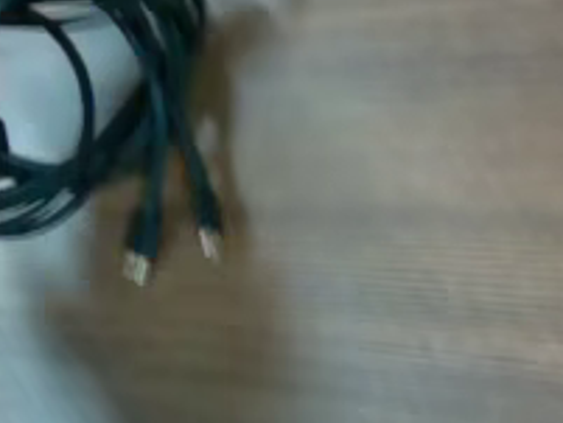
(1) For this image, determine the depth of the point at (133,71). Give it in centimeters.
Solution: ~42.3 cm
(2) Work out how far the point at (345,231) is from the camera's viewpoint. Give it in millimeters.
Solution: ~361 mm
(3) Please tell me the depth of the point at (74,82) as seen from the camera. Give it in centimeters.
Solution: ~43.8 cm
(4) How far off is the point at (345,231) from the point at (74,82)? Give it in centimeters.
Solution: ~16.3 cm
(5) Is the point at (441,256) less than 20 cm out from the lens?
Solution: no
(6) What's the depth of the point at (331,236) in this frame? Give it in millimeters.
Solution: ~363 mm
